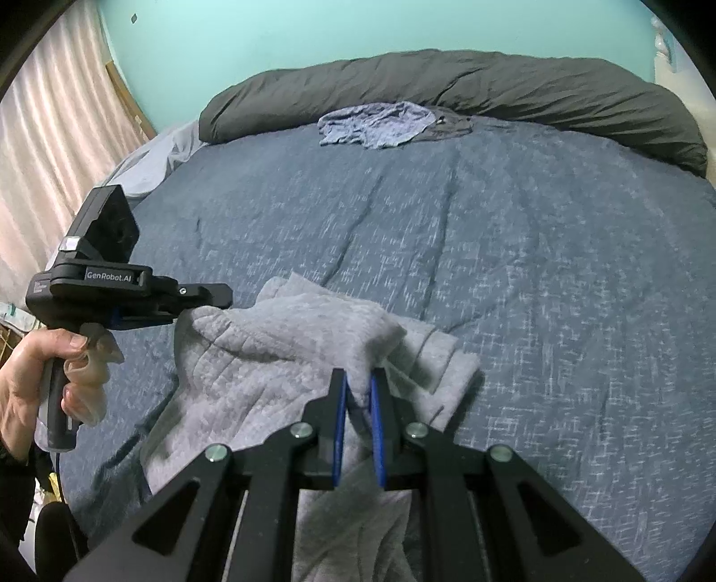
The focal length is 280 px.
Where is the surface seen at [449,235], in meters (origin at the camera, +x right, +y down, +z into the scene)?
(0.104, -0.080, 0.295)

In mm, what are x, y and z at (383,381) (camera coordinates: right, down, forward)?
(11, 31, 109)

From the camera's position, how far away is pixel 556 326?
202mm

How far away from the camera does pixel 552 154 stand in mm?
379

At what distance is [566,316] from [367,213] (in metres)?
0.274

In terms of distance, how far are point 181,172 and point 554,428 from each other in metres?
1.271

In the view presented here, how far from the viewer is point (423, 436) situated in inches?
2.93

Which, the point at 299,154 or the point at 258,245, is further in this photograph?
the point at 299,154

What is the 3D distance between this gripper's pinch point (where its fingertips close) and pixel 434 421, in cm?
6.0

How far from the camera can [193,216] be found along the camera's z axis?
0.509 m

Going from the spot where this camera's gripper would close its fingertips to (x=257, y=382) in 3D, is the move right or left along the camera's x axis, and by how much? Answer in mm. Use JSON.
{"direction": "left", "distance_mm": 64}

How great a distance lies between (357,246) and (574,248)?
10.43 inches

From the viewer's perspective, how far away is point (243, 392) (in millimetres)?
157

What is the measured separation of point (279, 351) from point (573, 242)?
1.097 feet

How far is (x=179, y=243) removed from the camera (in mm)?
446

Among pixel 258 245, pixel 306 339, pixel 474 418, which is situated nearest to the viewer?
pixel 306 339

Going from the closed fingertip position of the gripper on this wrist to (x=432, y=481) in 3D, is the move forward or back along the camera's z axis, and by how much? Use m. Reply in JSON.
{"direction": "back", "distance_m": 0.073}

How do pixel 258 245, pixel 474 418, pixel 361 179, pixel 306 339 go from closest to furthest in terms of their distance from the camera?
pixel 306 339 < pixel 474 418 < pixel 258 245 < pixel 361 179

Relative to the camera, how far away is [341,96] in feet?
2.003

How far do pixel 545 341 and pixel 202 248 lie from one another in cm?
49.4

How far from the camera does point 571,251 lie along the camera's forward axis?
0.792 ft

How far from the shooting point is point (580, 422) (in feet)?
0.490

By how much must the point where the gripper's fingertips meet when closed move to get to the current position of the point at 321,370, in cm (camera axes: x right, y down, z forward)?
(-2.1, -0.2, 1.7)

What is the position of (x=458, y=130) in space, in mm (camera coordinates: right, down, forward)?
(221, -385, 483)

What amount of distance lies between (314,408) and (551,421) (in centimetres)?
18.7

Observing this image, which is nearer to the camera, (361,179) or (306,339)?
(306,339)

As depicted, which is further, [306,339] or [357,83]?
[357,83]
